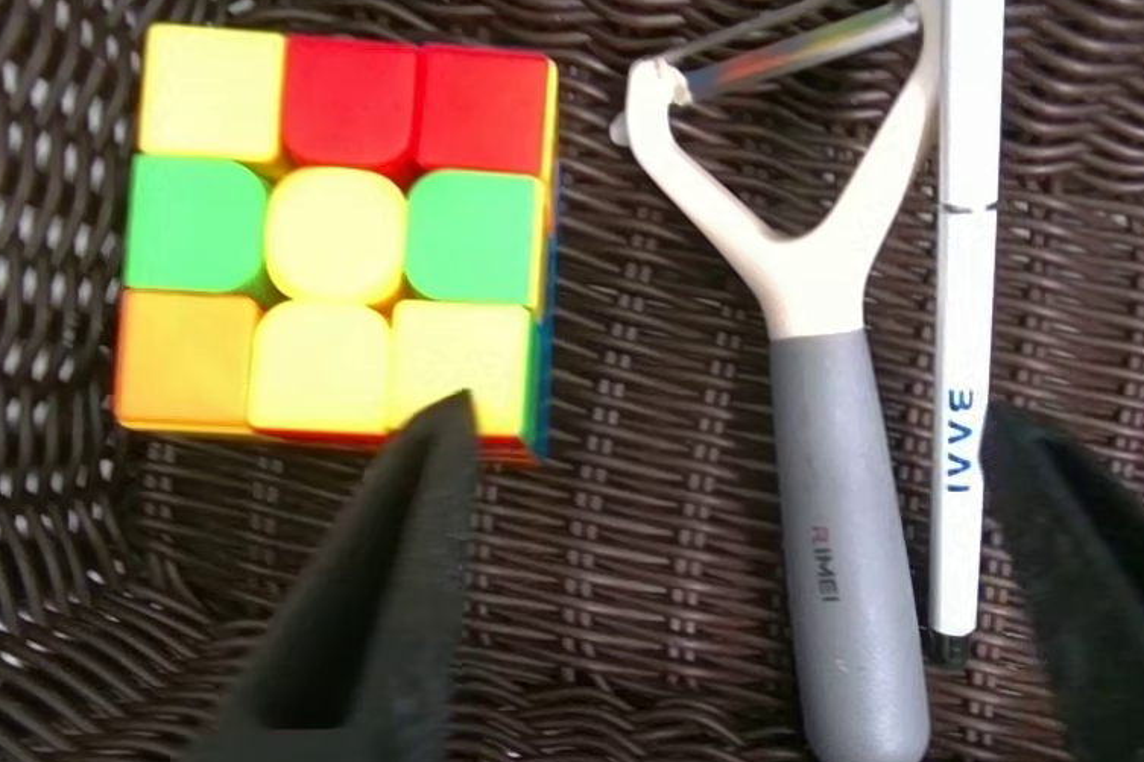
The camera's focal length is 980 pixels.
To reach the slim white pen at (965,290), which way would the multicoloured puzzle cube at (333,236) need to slide across the image, right or left?

right

Would the robot find the multicoloured puzzle cube at (333,236) narrow enough for its fingers, which open to 10 cm? True or false?

true

